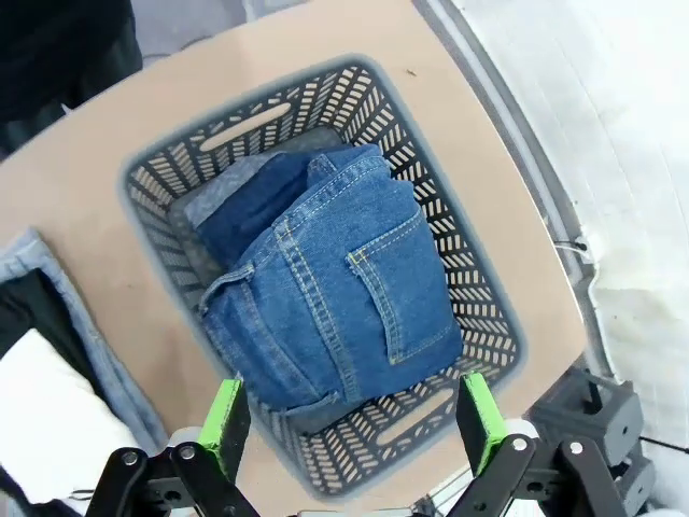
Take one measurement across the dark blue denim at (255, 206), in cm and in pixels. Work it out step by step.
Actual size ≈ 13.8 cm
Edge pixels: (209, 252), (310, 152)
Size in pixels = √((310 - 209)² + (252 - 152)²) = 142 px
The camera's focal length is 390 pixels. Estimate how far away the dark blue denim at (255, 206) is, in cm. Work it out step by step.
Depth = focal length × actual size / size in pixels = 390 × 13.8 / 142 = 37.9 cm
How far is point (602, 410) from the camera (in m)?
1.181
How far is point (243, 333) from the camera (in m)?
0.262
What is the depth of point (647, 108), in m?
0.963
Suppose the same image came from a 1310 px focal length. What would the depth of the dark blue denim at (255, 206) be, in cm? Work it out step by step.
Depth = focal length × actual size / size in pixels = 1310 × 13.8 / 142 = 127.3 cm
